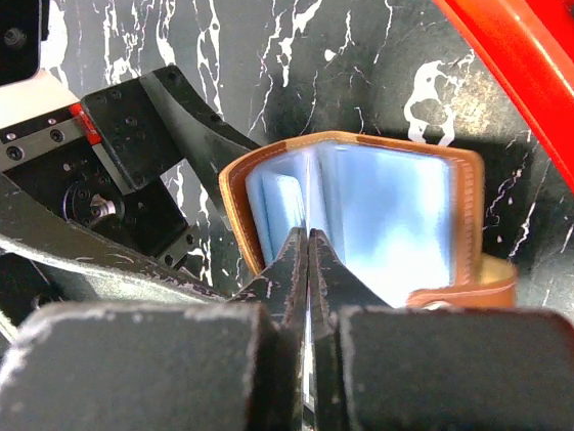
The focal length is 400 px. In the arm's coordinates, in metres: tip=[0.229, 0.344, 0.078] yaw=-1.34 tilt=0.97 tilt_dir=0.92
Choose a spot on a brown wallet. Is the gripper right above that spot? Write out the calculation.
Brown wallet: at (484, 279)
Going straight down, the gripper lands at: (362, 224)
Error right in the image ≈ 0.047 m
Error up in the image ≈ -0.017 m
Image right, in the arm's axes = (cos(yaw), sin(yaw)) = (cos(-1.34), sin(-1.34)) = (0.229, -0.973)
Image up, in the arm's axes = (-sin(yaw), cos(yaw)) = (0.973, 0.229)
Move = error right × image right + error up × image up = 0.047 × (0.229, -0.973) + (-0.017) × (0.973, 0.229) = (-0.006, -0.050) m
Goal = tip + move = (0.229, 0.344) + (-0.006, -0.050) = (0.223, 0.294) m
Length of the move = √((-0.006)² + (-0.050)²) = 0.050 m
Lined up (within 0.02 m)? 0.050 ≥ 0.02, so no
